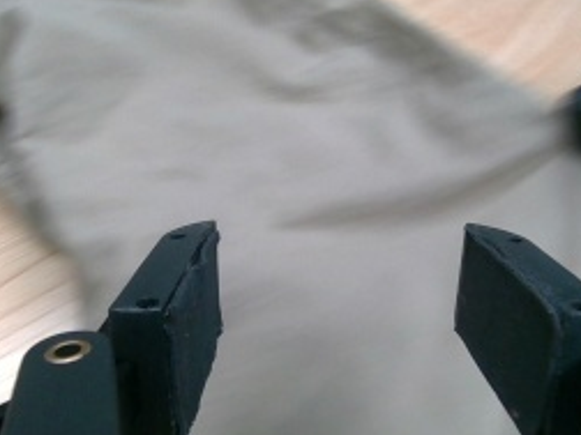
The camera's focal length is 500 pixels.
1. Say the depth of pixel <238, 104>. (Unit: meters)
Around 0.26 m.
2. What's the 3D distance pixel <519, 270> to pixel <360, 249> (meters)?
Around 0.13 m.
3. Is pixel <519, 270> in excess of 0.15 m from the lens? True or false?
False.
